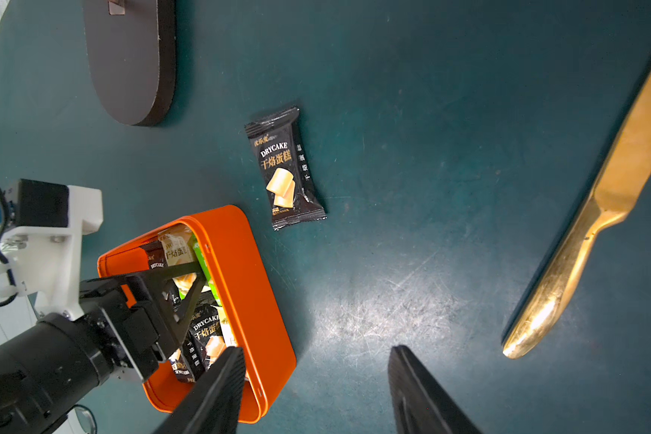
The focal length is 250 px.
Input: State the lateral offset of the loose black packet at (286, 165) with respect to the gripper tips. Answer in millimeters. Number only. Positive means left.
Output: +22
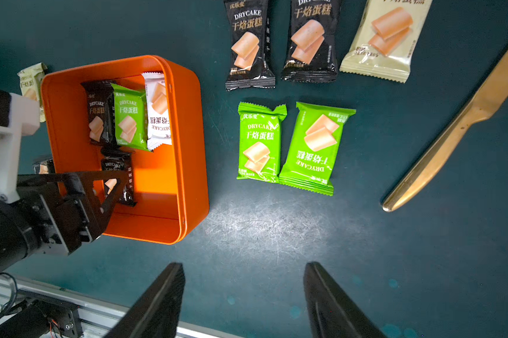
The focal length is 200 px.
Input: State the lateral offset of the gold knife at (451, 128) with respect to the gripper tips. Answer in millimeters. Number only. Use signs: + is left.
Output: -179
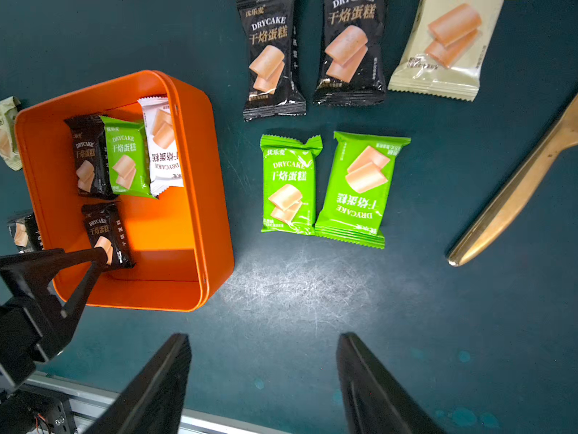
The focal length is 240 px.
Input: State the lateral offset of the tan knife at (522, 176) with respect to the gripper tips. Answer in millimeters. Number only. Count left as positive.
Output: -178
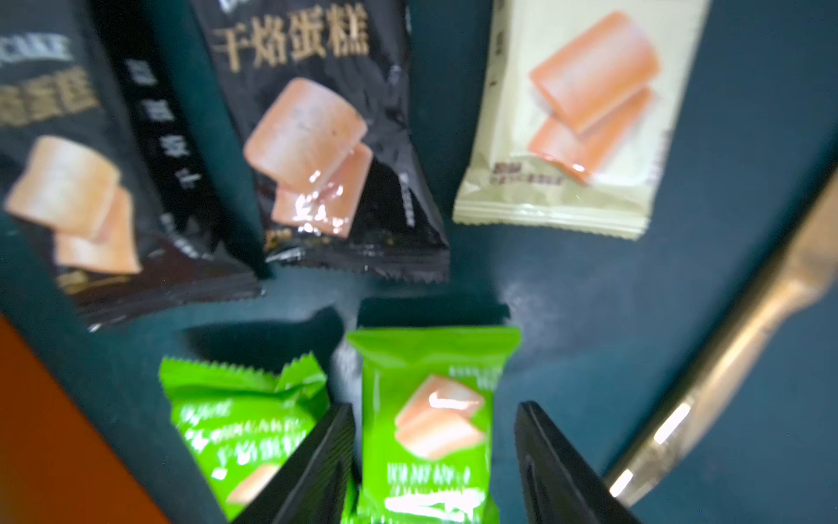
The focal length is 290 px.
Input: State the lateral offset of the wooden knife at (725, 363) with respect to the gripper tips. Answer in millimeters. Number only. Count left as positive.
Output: -101
